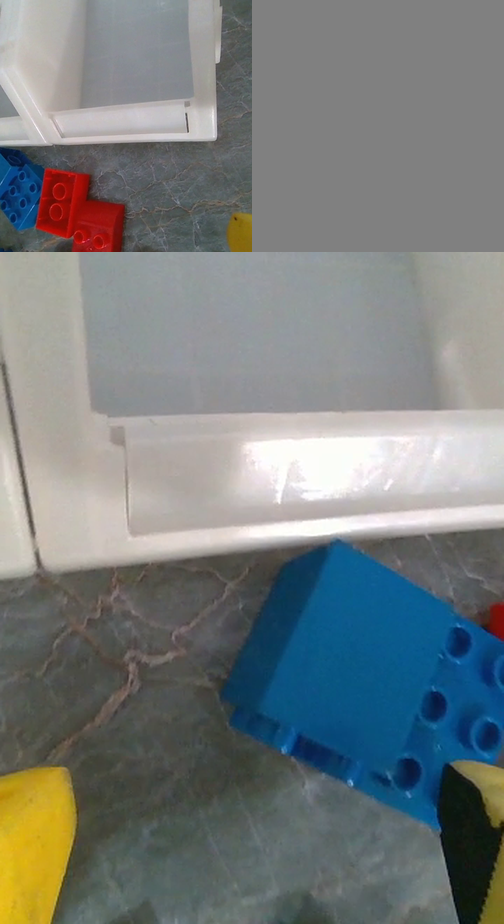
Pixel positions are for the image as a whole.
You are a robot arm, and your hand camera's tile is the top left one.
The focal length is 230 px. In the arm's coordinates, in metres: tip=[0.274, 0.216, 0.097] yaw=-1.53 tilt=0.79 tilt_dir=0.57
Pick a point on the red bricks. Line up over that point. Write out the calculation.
Red bricks: pixel (64, 201)
Going straight down, the gripper lands at: (163, 207)
Gap right in the picture ≈ -0.073 m
Gap up in the picture ≈ 0.004 m
Picture right, in the arm's axes = (cos(yaw), sin(yaw)) = (cos(-1.53), sin(-1.53)) = (0.041, -0.999)
Picture up, in the arm's axes = (-sin(yaw), cos(yaw)) = (0.999, 0.041)
Move = gap right * picture right + gap up * picture up = -0.073 * (0.041, -0.999) + 0.004 * (0.999, 0.041) = (0.001, 0.073) m
Target = tip + move = (0.274, 0.216) + (0.001, 0.073) = (0.275, 0.289) m
Length of the move = sqrt(0.001^2 + 0.073^2) = 0.073 m
Already lined up (within 0.02 m)? 0.073 >= 0.02, so no
